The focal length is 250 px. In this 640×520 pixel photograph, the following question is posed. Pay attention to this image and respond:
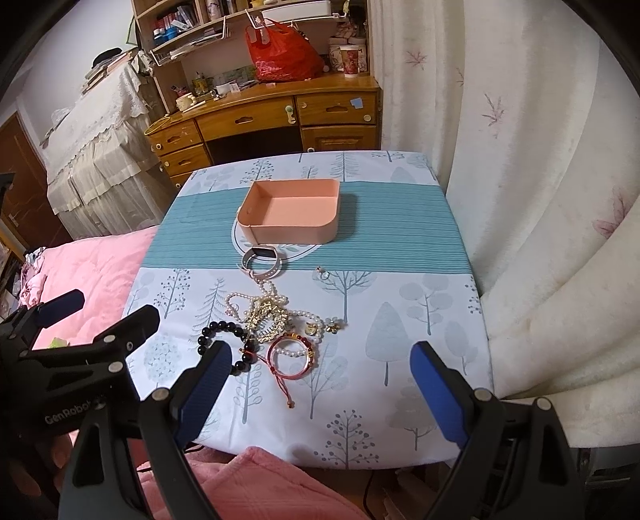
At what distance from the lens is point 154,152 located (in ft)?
3.46

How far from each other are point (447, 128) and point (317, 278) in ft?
1.41

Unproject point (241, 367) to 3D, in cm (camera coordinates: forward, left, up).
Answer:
(30.4, 10.9, -12.5)

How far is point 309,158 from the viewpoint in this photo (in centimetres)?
56.4

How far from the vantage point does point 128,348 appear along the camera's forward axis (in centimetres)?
9.4

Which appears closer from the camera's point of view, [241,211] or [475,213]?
[475,213]

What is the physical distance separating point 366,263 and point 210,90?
5.110 ft

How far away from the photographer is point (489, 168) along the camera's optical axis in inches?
10.19

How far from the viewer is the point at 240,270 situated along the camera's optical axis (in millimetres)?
400

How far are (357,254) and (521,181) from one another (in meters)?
0.27

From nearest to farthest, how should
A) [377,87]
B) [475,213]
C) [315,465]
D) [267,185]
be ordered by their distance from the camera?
[315,465], [475,213], [267,185], [377,87]

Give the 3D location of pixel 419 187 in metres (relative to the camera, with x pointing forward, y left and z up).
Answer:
(0.471, -0.210, 0.189)

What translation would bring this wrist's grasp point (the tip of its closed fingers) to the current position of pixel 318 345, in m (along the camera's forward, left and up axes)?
(0.191, 0.005, -0.058)

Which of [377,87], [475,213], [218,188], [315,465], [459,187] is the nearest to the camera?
[315,465]

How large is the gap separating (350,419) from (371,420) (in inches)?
1.04

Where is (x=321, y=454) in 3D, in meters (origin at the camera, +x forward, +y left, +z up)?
(0.241, 0.000, -0.219)

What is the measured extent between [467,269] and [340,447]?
0.33 metres

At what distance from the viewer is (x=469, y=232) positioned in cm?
36.5

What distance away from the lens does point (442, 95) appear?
0.35m

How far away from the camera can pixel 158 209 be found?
122.0 cm

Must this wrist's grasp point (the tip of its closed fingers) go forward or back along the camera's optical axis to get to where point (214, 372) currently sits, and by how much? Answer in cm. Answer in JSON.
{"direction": "back", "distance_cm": 3.7}

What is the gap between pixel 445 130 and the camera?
1.352ft

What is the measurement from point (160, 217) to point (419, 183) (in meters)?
1.47

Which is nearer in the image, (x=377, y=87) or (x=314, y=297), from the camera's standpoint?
(x=314, y=297)

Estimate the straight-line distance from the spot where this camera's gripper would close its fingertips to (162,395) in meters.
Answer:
0.09

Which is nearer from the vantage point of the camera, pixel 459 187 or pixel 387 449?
pixel 387 449

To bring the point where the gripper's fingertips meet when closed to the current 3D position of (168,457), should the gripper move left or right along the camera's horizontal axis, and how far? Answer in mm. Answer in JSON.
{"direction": "left", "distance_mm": 43}
